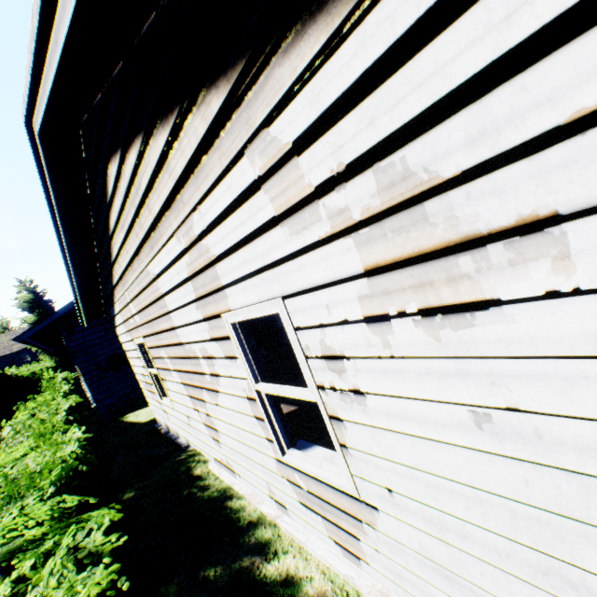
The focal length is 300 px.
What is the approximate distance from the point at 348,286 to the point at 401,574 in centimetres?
219

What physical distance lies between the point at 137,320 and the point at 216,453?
294cm

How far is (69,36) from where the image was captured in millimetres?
1922

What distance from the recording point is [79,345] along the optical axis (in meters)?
11.8

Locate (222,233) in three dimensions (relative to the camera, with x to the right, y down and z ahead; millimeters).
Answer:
(-602, -513, 2363)

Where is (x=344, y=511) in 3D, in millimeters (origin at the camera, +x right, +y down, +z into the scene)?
(381, 1757, 2461)

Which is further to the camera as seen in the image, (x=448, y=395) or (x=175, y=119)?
(x=175, y=119)

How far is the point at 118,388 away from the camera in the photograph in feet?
40.3

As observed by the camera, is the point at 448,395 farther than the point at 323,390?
No

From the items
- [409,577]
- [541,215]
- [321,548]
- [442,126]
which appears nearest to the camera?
[541,215]

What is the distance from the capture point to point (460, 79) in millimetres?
957

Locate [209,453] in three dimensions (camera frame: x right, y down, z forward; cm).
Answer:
(-157, 275, 528)

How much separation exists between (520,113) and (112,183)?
4.55 m

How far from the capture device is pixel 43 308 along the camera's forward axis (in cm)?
3309

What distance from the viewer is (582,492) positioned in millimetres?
1109

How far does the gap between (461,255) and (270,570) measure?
3.52 metres

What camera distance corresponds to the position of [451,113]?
101cm

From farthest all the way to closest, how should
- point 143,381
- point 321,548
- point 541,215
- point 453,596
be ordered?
point 143,381 → point 321,548 → point 453,596 → point 541,215

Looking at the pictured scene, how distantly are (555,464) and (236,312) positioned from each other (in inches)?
86.1

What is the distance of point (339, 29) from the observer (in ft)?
3.86

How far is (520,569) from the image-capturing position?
4.66 ft

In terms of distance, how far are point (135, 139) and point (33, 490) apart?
12.2 ft
